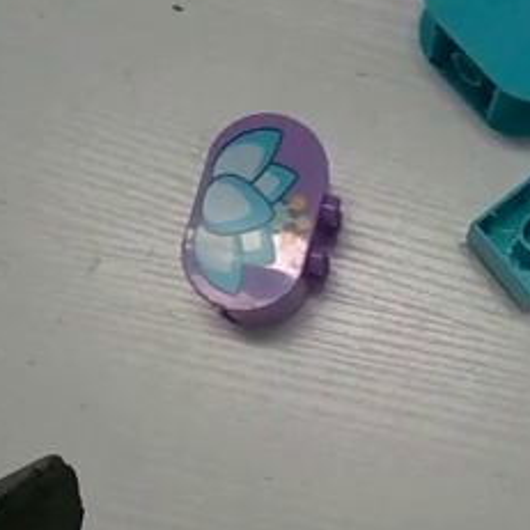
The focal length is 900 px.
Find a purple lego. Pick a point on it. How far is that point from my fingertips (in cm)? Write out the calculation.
Where the fingertips would meet: at (318, 481), depth ≈ 14.9 cm
Purple lego: at (267, 212), depth ≈ 27.6 cm
Forward = object depth − fingertip depth = 27.6 − 14.9 = 12.7 cm
Right of the fingertips ≈ -2.1 cm
Down from the fingertips ≈ -6.8 cm
Distance = √(forward² + right² + down²) = √(12.7² + (-2.1)² + (-6.8)²) = 14.6 cm
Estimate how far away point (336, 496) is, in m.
0.298
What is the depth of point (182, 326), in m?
0.305
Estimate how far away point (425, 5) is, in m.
0.283
